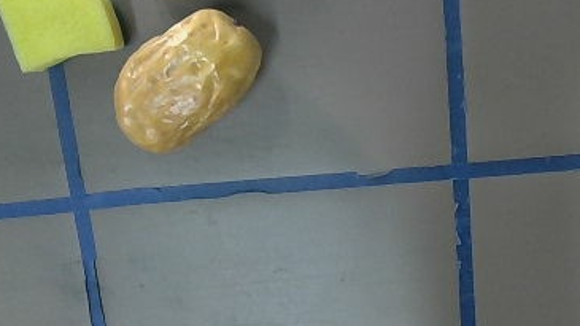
Width of the chunk please. Answer in cm. Answer in JSON. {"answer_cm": 5.4}
Give me the longest visible dimension of the chunk. Answer in cm. Answer in JSON. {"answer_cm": 9.2}
From this vantage point, how far off is the chunk? Answer in cm. Answer in JSON. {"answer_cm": 39.8}
